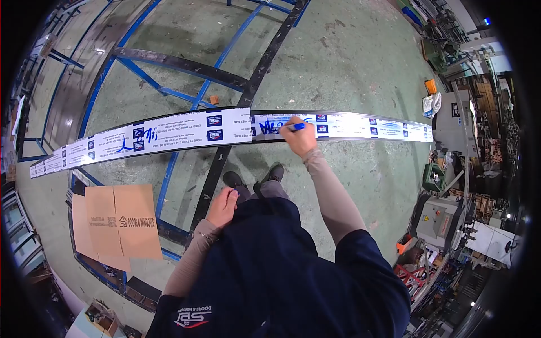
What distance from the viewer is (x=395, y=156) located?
1.773 meters

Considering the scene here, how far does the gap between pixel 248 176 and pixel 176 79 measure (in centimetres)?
110.8

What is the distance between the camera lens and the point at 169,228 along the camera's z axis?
557 mm

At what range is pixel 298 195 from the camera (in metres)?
1.493

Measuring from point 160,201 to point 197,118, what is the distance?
0.990m

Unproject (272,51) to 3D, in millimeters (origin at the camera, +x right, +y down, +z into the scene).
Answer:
(26, -455, 549)

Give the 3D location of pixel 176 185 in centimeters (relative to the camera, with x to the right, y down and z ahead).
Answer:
(-75.2, 12.3, 132.2)

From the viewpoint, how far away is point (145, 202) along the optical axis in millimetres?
534

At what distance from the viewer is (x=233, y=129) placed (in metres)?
0.456

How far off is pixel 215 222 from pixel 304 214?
1.213 m

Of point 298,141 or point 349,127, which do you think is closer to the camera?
point 298,141

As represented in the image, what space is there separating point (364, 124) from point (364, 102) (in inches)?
52.22

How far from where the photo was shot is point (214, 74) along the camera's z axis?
1.747 feet

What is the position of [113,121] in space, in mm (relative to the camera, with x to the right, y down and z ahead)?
(-1512, -484, 1165)

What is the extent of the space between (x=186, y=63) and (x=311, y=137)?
0.523m

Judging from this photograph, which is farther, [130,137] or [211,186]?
[211,186]

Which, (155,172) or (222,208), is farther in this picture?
(155,172)

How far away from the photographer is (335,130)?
1.845ft

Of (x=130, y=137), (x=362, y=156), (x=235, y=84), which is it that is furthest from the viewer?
(x=362, y=156)

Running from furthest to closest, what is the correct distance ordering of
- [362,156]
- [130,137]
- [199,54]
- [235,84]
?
[362,156], [199,54], [235,84], [130,137]

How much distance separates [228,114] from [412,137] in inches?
35.36

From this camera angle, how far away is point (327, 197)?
1.318ft

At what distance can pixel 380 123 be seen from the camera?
597 mm
